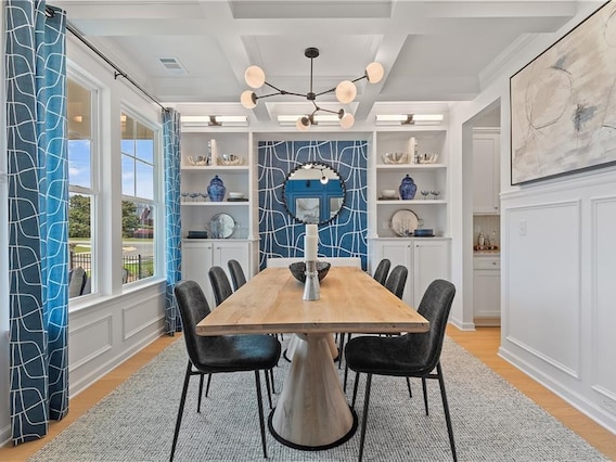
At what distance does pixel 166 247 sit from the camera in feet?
13.0

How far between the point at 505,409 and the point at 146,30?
3.43 metres

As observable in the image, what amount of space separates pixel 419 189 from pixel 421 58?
212cm

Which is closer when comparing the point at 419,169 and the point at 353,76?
the point at 353,76

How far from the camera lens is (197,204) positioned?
15.2 ft

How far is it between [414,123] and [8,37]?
399 cm

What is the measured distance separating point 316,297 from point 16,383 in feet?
5.44

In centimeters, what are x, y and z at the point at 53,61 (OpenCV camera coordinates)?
(-154, -103, 218)

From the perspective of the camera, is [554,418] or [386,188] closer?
[554,418]

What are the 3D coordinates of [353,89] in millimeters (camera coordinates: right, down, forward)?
(328, -1027, 2587)

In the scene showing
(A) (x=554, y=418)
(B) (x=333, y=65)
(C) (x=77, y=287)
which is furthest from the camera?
(B) (x=333, y=65)

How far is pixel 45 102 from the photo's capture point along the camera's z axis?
6.83 feet

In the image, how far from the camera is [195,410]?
7.29 ft

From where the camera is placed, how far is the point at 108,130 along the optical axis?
299 cm

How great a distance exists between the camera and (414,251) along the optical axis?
14.7 ft

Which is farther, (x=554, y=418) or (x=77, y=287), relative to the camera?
(x=77, y=287)

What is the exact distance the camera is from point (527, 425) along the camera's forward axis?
205cm

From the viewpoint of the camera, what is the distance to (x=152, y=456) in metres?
1.80

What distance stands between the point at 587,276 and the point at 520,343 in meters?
0.97

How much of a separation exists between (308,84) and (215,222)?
7.49ft

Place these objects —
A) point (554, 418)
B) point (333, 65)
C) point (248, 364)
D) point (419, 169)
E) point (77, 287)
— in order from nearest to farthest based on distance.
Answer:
point (248, 364), point (554, 418), point (77, 287), point (333, 65), point (419, 169)

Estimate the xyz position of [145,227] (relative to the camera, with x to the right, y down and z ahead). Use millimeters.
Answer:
(-1739, -40, 3847)

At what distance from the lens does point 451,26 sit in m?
2.39
